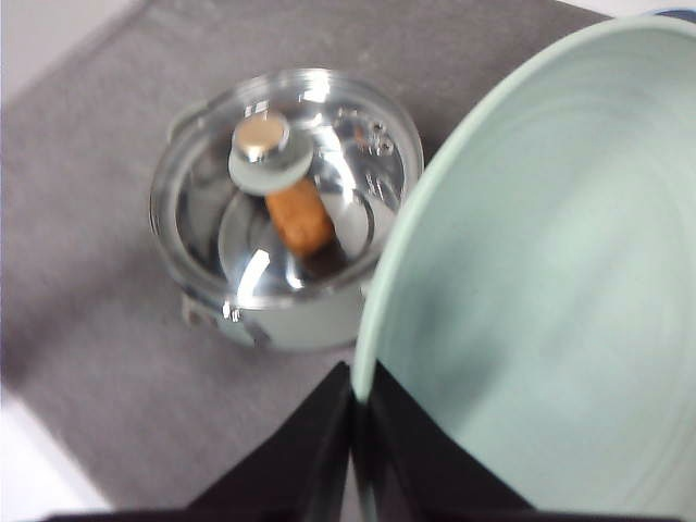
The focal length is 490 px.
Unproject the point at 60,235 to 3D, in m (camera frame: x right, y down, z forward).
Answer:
(-0.361, -0.029, 0.602)

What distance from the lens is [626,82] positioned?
0.147 meters

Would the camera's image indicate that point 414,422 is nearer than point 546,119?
Yes

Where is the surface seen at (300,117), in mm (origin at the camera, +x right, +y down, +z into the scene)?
(-55, -137, 476)

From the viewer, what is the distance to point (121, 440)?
1.563 feet

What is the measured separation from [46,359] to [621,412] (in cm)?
55.4

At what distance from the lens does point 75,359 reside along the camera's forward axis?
523 millimetres

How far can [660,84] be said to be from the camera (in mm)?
152

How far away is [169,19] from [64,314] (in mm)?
485

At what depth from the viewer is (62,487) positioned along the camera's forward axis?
18.26 inches

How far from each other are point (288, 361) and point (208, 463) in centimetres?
11.6

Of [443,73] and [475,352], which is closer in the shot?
[475,352]

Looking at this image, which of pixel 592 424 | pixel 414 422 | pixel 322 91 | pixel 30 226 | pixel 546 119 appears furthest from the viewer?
pixel 30 226

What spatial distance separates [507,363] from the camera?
0.165 meters

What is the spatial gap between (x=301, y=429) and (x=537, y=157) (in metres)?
0.108

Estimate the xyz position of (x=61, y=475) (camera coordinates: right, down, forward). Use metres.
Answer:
(-0.282, 0.206, 0.469)

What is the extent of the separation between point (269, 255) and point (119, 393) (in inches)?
8.03

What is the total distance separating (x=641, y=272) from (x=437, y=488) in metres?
0.148

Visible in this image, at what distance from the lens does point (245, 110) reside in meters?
0.469

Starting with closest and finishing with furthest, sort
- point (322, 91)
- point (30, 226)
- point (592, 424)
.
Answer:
point (592, 424) → point (322, 91) → point (30, 226)

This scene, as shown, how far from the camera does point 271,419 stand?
46.4 cm

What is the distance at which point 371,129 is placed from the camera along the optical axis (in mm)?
443

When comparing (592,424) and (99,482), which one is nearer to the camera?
(592,424)
